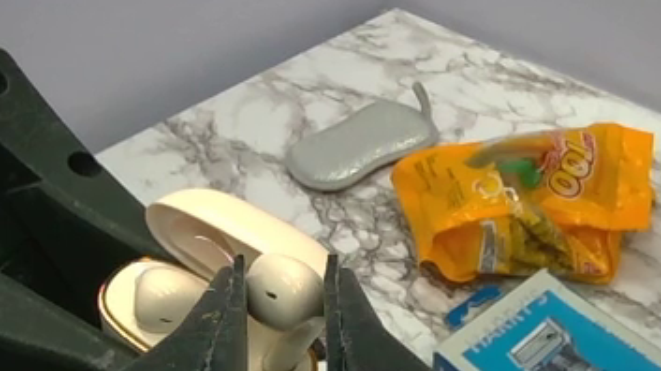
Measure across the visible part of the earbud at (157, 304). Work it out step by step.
Real span ≈ 1.5 cm
Endpoints: (141, 328), (181, 269)
Apparent span = sqrt((181 - 141)^2 + (328 - 269)^2) = 71 px
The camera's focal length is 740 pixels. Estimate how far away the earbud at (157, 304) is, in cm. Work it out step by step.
Depth = focal length * real span / apparent span = 740 * 1.5 / 71 = 15.6 cm
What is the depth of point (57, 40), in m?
0.730
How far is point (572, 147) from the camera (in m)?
0.587
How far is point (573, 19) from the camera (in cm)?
78.5
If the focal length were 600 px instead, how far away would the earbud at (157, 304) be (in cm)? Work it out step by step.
Depth = focal length * real span / apparent span = 600 * 1.5 / 71 = 12.7 cm
